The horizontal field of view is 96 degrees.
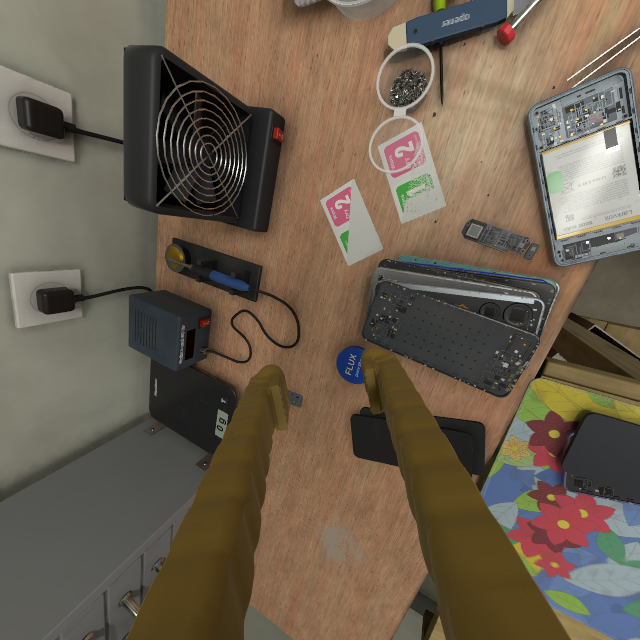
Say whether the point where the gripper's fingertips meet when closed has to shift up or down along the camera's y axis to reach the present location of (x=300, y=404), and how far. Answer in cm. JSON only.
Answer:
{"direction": "down", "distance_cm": 9.0}

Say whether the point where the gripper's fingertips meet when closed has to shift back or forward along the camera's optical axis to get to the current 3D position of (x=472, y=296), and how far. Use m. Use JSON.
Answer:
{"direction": "forward", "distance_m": 0.064}

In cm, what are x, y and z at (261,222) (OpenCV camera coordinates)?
(-8.3, -13.8, 40.8)

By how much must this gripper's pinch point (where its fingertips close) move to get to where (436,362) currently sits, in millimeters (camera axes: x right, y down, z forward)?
(124, -3, 89)

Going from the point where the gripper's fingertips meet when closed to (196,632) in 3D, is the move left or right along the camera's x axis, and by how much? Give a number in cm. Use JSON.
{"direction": "left", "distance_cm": 2.9}

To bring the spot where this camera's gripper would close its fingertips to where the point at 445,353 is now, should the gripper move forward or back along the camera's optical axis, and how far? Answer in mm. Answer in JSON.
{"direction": "forward", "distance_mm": 83}

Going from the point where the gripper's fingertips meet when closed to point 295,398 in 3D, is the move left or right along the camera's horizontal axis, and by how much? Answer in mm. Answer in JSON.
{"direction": "left", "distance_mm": 45}

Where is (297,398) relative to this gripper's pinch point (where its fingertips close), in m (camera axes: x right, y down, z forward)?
(-0.041, 0.080, 0.248)

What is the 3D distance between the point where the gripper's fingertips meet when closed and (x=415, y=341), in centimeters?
14.1

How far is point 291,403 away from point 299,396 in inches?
0.89

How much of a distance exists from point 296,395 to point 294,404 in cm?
1.8

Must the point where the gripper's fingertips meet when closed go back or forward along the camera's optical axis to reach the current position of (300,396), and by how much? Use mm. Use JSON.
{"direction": "forward", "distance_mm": 244}

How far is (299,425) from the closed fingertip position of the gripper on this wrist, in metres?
0.293

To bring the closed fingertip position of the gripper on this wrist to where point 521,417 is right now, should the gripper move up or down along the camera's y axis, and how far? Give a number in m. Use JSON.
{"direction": "down", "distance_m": 0.067}

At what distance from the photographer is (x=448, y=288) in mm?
300

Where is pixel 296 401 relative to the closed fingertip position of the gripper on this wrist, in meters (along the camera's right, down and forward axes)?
(-0.043, 0.086, 0.250)

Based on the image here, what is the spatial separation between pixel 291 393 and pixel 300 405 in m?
0.025

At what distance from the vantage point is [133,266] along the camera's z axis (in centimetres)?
54.8

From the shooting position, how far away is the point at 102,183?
45.8cm

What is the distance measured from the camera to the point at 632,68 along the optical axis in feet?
0.823
